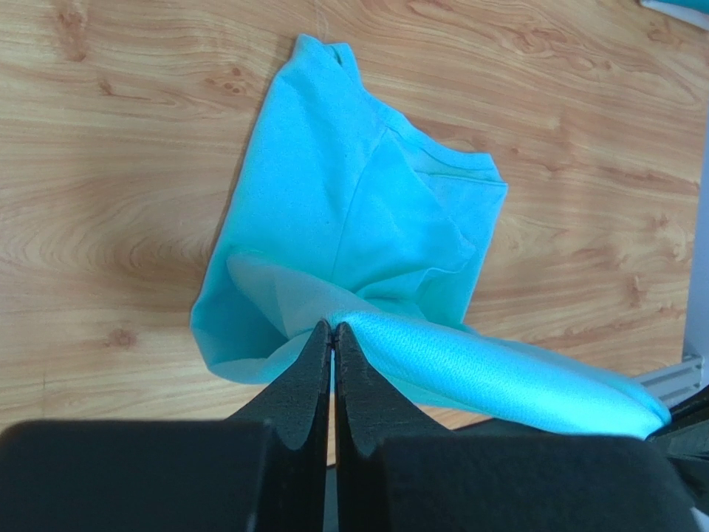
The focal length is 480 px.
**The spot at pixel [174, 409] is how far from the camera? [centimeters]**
30 centimeters or so.

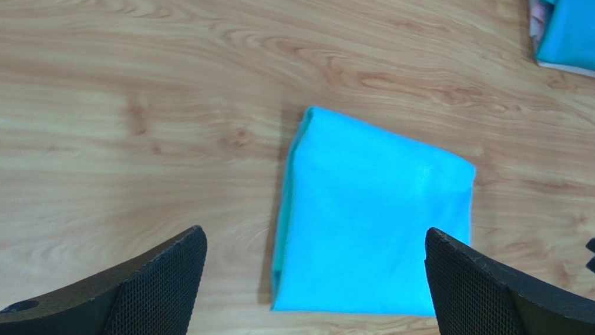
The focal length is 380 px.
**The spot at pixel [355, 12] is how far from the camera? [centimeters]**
45 centimeters or so.

